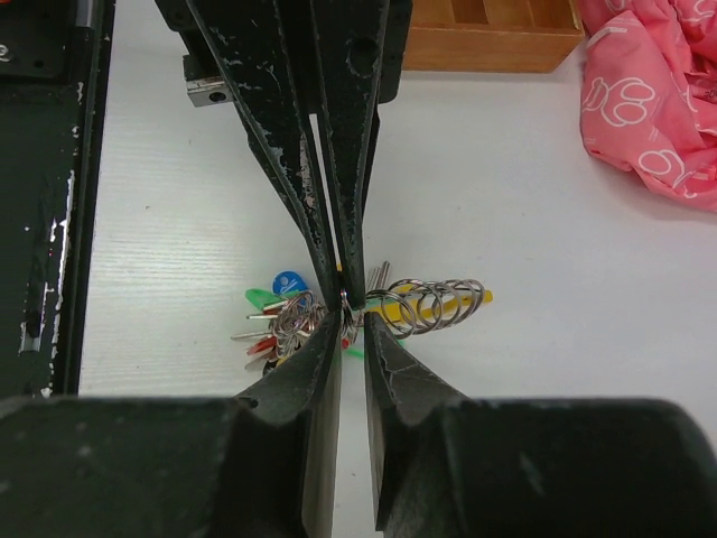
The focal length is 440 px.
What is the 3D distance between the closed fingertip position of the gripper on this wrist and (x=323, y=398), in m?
0.069

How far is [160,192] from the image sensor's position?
1.008 ft

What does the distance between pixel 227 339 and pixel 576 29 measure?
0.371 meters

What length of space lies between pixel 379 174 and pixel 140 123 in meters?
0.180

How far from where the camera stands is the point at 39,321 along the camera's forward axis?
27.1 cm

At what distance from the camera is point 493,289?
1.125 ft

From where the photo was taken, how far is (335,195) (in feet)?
0.413

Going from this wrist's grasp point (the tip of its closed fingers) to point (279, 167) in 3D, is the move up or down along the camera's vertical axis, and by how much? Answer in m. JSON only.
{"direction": "up", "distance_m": 0.045}

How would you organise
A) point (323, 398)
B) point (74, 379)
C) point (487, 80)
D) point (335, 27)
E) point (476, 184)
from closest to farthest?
point (323, 398) < point (335, 27) < point (74, 379) < point (476, 184) < point (487, 80)

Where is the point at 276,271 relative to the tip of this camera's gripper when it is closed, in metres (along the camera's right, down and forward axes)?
(-0.056, -0.016, 0.161)

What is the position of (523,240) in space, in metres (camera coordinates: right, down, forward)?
(0.136, -0.025, 0.359)

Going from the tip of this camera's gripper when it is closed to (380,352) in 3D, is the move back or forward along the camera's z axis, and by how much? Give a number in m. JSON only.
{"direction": "back", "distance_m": 0.045}

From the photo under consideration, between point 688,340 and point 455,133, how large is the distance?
266mm

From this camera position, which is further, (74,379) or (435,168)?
(435,168)

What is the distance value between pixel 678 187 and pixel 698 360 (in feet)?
0.482

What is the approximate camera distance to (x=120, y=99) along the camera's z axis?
31.7 centimetres

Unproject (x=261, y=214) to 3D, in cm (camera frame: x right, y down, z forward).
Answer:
(-7.0, -4.1, 31.9)

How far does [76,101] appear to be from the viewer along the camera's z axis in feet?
1.010

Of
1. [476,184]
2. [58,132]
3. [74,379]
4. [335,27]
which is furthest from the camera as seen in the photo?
[476,184]

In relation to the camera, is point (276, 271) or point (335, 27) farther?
point (276, 271)

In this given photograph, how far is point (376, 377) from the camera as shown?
0.091 m

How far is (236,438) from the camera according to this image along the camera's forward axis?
0.038 meters

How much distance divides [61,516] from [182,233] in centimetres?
29.6

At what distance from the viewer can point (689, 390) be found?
1.175 feet

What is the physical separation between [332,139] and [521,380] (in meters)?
0.276

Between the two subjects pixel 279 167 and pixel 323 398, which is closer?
pixel 323 398

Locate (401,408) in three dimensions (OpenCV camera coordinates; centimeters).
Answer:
(0.7, 2.2, 7.1)
